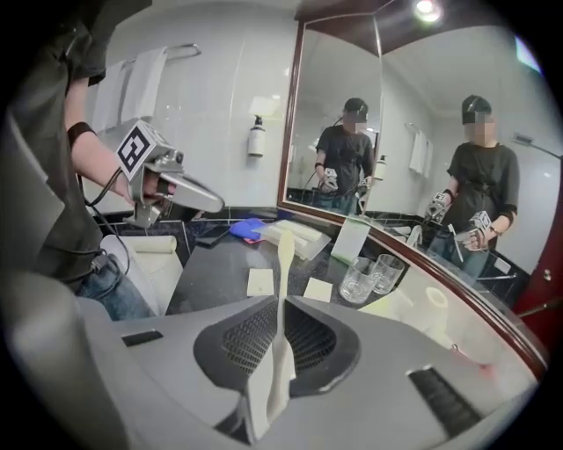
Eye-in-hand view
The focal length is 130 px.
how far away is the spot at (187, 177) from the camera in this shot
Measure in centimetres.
Roughly 19.9 cm.
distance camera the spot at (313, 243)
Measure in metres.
0.462 m from the camera.
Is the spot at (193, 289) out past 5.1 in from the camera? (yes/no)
Yes
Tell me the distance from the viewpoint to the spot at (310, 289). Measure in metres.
I'd estimate 0.303 m.
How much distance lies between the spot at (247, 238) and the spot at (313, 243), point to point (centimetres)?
Around 25.2 cm, point to point.
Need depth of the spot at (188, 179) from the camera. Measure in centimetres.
Looks like 19.9 cm.
